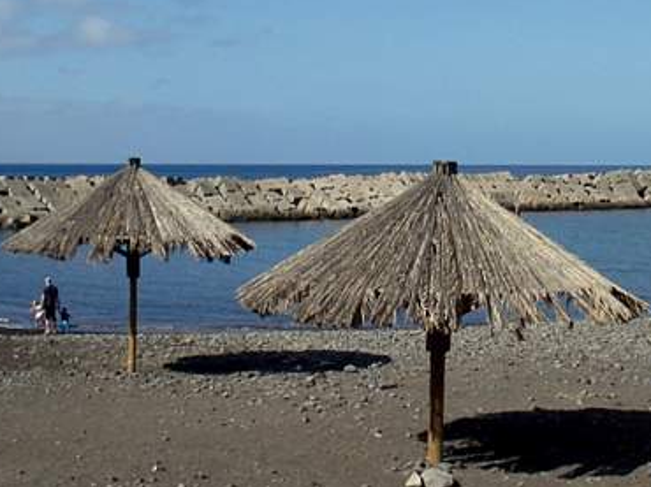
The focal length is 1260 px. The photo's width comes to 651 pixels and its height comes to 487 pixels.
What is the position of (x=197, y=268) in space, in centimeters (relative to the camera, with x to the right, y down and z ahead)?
(-397, 77, 3962)

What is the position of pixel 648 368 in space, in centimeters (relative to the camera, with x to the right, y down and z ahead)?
(405, 157, 1566)

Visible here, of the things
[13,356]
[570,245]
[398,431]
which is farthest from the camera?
[570,245]

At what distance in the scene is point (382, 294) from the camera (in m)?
10.0

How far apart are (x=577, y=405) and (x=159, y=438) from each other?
4464mm

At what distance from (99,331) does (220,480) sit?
15.3 metres

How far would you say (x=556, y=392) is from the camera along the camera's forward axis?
14.2 meters

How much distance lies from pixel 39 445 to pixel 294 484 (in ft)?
9.27

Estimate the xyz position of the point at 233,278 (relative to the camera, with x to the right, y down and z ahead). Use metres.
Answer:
(-2.68, 1.02, 36.90)

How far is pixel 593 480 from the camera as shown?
1016cm

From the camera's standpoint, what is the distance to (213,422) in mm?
12736

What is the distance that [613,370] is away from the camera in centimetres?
1564

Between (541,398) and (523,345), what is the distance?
4.78 m

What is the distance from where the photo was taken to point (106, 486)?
1019 cm

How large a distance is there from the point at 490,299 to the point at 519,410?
3.61 m

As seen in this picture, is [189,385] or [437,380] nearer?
[437,380]

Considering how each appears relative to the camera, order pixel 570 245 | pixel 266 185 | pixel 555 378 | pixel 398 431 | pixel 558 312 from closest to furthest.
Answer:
1. pixel 558 312
2. pixel 398 431
3. pixel 555 378
4. pixel 570 245
5. pixel 266 185

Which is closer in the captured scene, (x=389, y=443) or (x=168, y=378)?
(x=389, y=443)

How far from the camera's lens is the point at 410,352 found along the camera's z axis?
1828 centimetres

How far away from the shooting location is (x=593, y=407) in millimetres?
13256

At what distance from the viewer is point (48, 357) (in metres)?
18.4

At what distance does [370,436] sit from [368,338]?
8931 mm

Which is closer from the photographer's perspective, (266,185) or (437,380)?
(437,380)
